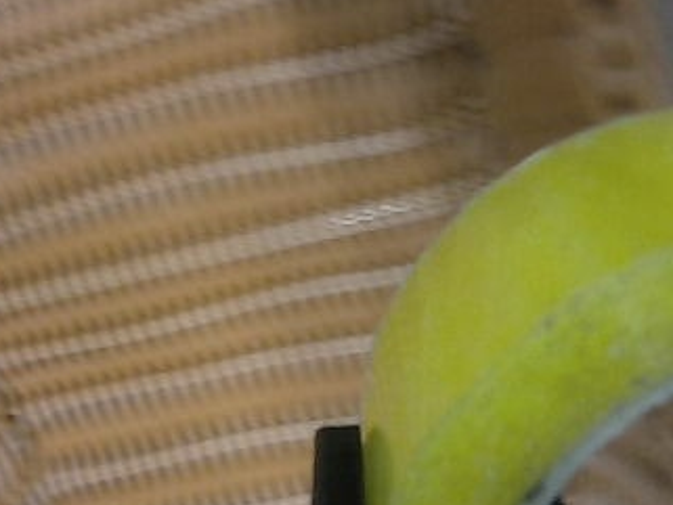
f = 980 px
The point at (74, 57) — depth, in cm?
~28.5 centimeters.

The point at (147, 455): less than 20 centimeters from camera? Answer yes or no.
No.

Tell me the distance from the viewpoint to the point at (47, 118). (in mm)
~292 millimeters.

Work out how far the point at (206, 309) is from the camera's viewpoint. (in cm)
~30.6 centimeters.

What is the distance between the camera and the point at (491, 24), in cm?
~26.0 centimeters.

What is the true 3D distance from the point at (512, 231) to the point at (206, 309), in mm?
~191 millimeters.

